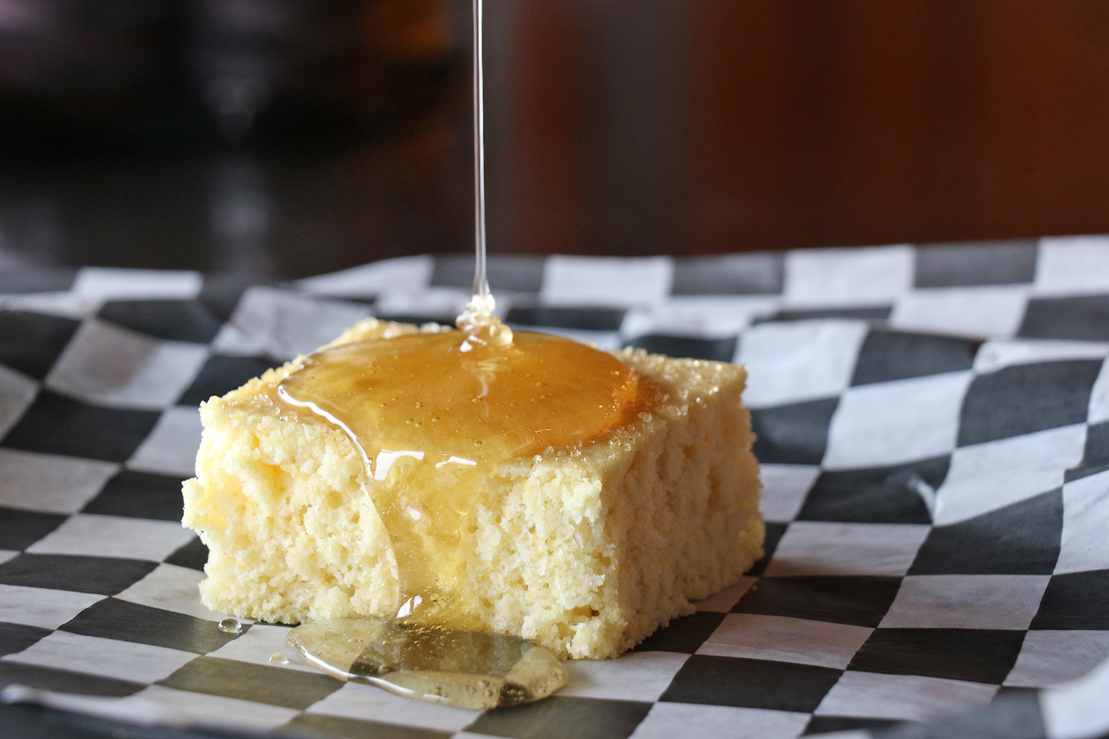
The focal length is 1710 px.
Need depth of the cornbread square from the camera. 9.1 in.
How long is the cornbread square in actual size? 3.1 in.
